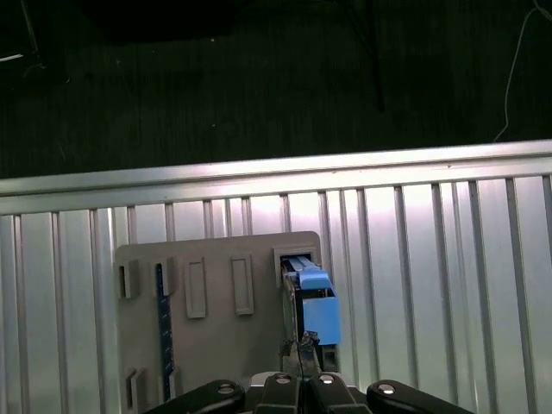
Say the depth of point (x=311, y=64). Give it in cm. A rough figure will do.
It's 117 centimetres away.
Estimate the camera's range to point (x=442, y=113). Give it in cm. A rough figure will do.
117 centimetres from the camera.
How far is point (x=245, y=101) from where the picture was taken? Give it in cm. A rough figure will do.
It's about 116 centimetres away.
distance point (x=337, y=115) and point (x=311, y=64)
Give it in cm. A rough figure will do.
~20 centimetres
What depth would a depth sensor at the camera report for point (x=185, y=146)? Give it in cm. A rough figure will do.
The depth is 115 centimetres.
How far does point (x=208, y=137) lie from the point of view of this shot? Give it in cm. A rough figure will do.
The camera is 115 centimetres from point (x=208, y=137).
